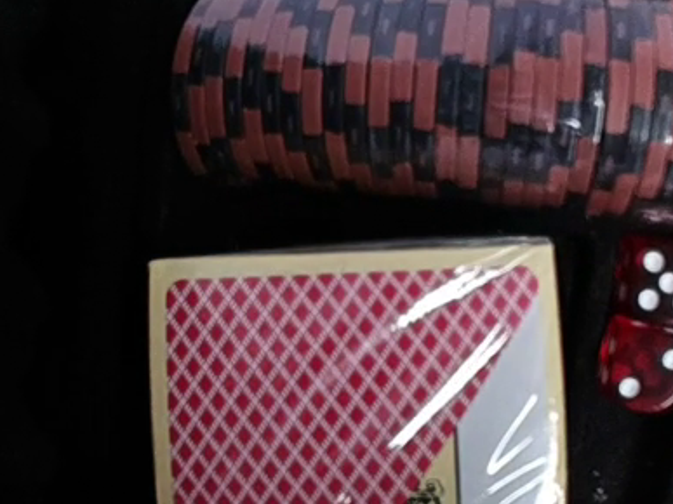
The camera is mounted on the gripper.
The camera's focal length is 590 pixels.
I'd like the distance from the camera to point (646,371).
Roughly 10 centimeters.
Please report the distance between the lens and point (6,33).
About 8 centimeters.
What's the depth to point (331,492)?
Looks like 8 centimeters.
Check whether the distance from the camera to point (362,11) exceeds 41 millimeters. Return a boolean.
true
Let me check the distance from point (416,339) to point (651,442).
They're about 7 centimeters apart.
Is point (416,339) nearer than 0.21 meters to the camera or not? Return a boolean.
true
